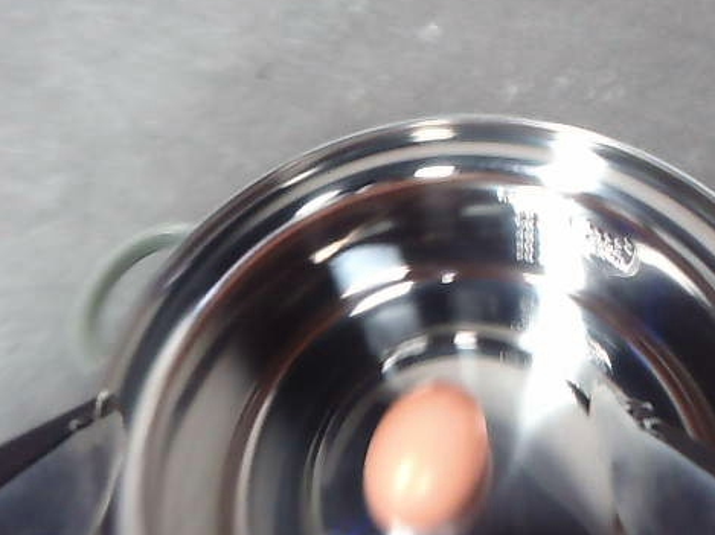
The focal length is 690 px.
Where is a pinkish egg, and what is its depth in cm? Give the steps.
Location: (427, 456)
Opposite edges: (417, 533), (438, 382)
Size in the image = sqrt((438 - 417)**2 + (533 - 382)**2) = 152 px
Actual size ~ 5.6 cm
Depth = focal length * actual size / size in the image = 690 * 5.6 / 152 = 25.4 cm
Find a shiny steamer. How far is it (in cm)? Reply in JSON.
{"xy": [444, 130], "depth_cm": 24.6}
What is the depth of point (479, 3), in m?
0.47
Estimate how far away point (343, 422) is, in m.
0.29
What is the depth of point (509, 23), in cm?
45.7
